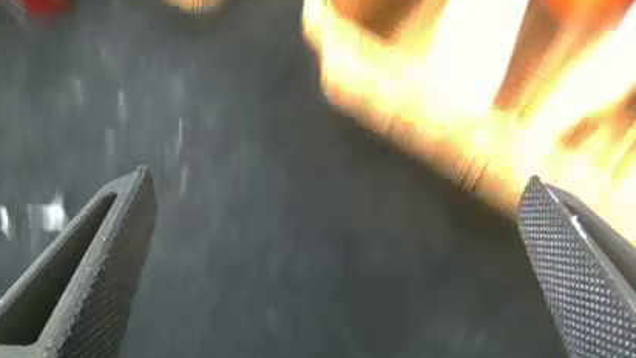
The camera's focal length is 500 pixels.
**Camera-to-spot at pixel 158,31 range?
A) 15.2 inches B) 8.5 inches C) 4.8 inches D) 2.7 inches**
A)

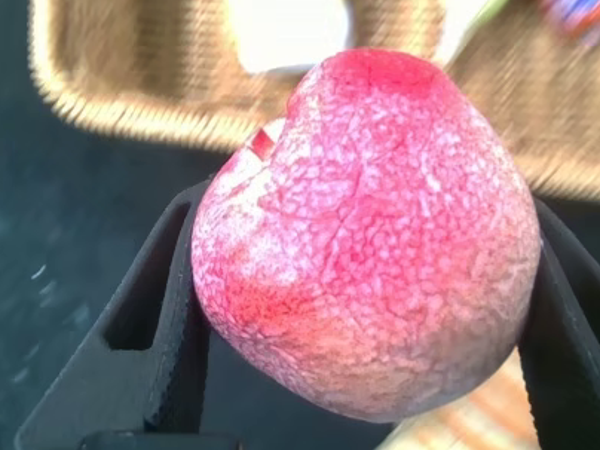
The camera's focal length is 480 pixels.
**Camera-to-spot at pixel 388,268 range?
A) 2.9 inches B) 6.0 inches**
A)

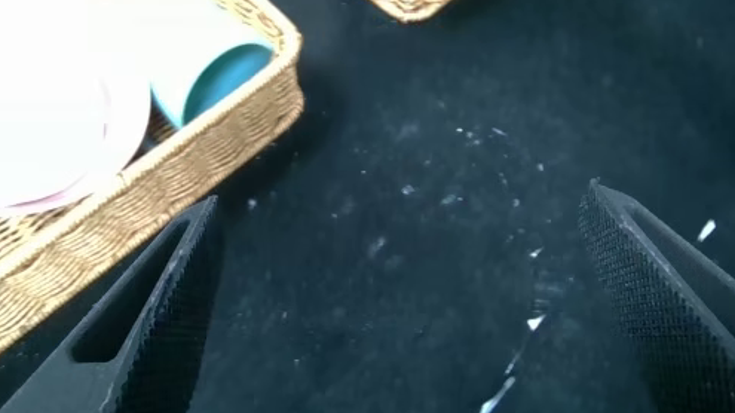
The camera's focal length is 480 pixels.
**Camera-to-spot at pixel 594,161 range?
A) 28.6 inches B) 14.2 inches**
B)

